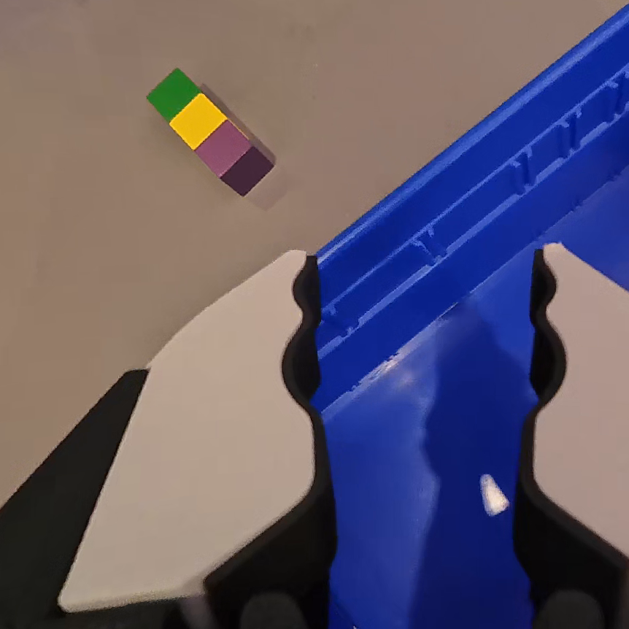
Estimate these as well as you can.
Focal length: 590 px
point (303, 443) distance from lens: 3.2 inches
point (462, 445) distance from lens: 10.4 inches
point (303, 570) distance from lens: 3.1 inches
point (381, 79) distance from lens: 12.7 inches
